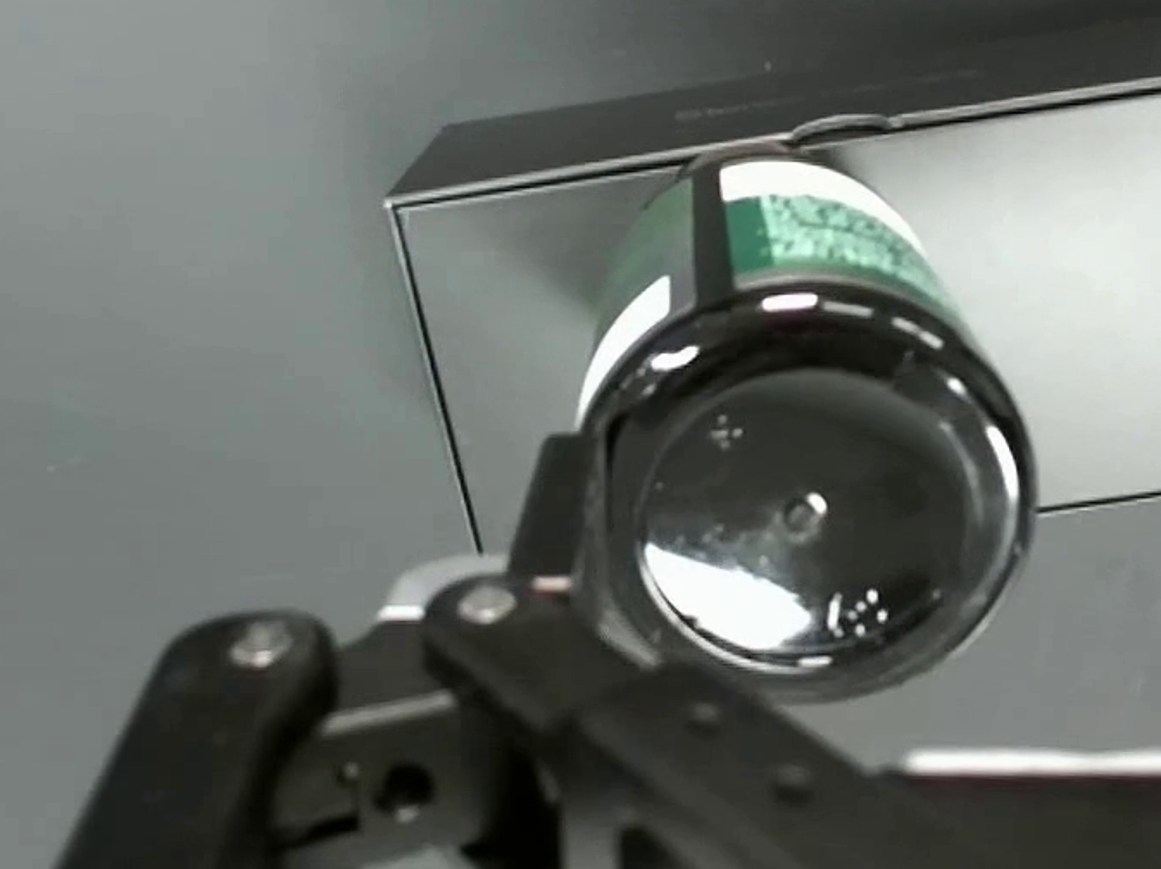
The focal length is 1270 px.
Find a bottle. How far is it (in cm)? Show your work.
Location: (797, 409)
Edges: (581, 423), (1023, 428)
Span in the image = √((1023 − 581)² + (428 − 423)²) = 442 px
True span ≈ 5.8 cm
Depth = focal length × true span / span in the image = 1270 × 5.8 / 442 = 16.7 cm
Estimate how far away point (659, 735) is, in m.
0.09
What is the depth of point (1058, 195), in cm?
27.0
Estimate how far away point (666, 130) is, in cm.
29.1
